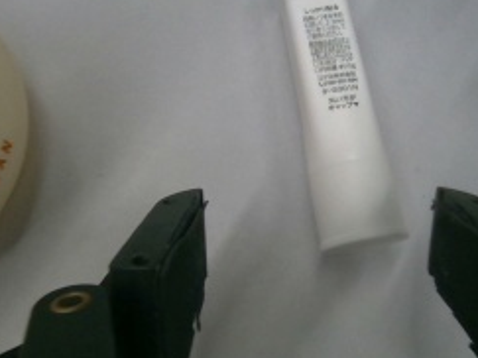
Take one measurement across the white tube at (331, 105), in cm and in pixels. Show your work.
Real size ≈ 2.0 cm
Endpoints: (300, 111), (370, 98)
Apparent size = √((370 - 300)² + (111 - 98)²) = 71 px
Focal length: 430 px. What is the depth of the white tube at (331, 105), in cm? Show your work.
Distance from the camera = focal length × real size / apparent size = 430 × 2.0 / 71 = 12.1 cm
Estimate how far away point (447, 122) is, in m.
0.14
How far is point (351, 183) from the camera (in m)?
0.12
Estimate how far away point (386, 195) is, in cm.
11.6
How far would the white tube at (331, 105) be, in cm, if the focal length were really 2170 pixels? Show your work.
Distance from the camera = focal length × real size / apparent size = 2170 × 2.0 / 71 = 61.1 cm
